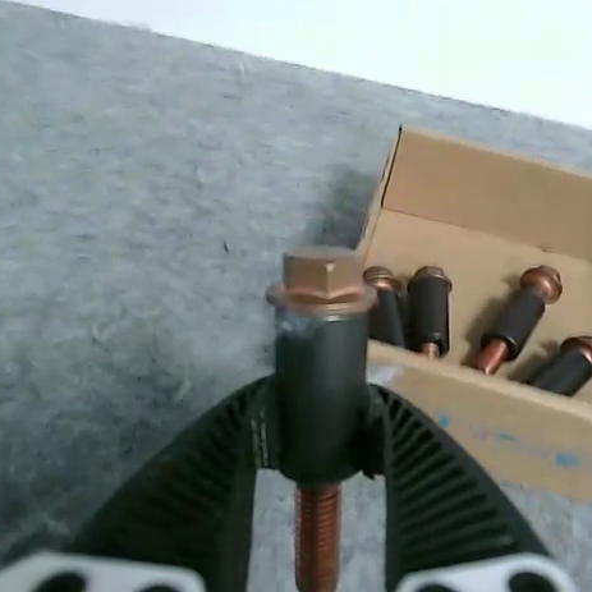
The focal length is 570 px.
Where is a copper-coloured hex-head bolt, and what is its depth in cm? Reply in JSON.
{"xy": [542, 288], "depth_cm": 27.1}
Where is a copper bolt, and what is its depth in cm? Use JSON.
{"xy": [317, 503], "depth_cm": 12.0}
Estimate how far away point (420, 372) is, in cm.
18.2
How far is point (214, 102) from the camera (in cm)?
37.0
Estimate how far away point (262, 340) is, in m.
0.239
